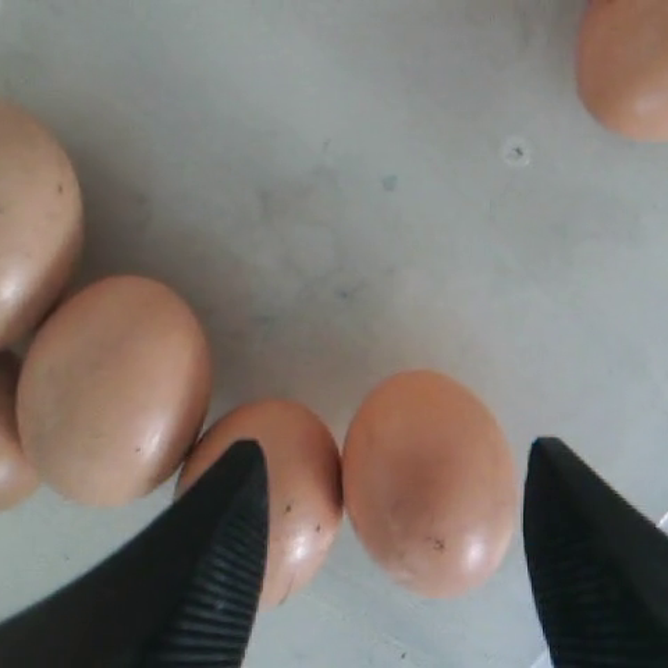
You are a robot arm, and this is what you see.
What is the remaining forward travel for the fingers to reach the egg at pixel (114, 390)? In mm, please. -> 35 mm.
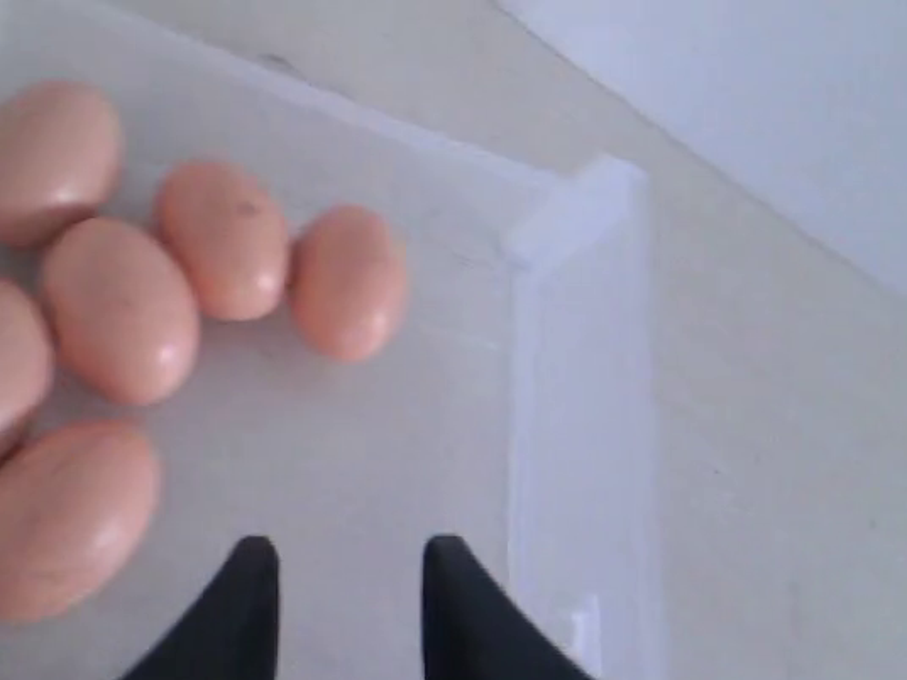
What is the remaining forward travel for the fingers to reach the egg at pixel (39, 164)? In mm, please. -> 154 mm.
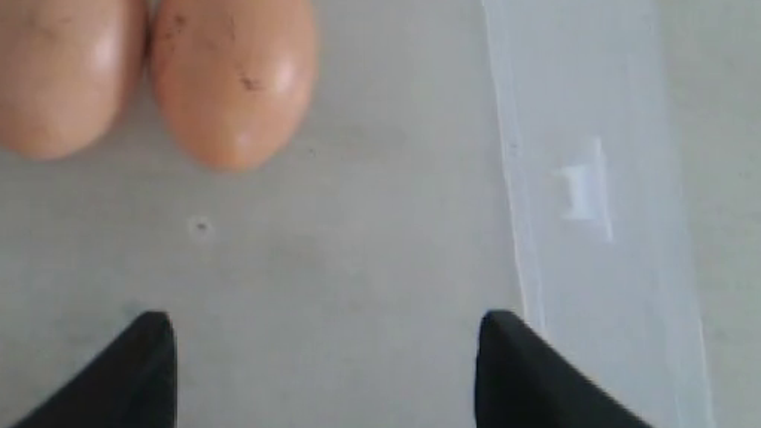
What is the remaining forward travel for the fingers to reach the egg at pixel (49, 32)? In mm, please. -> 65 mm.
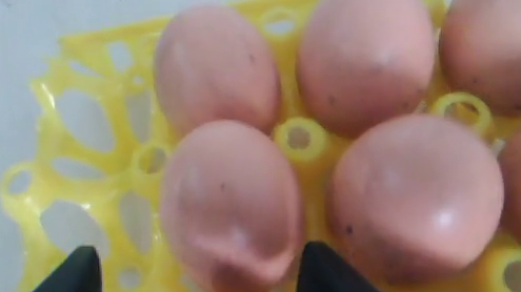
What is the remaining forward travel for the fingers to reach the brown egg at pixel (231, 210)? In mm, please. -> 17 mm.
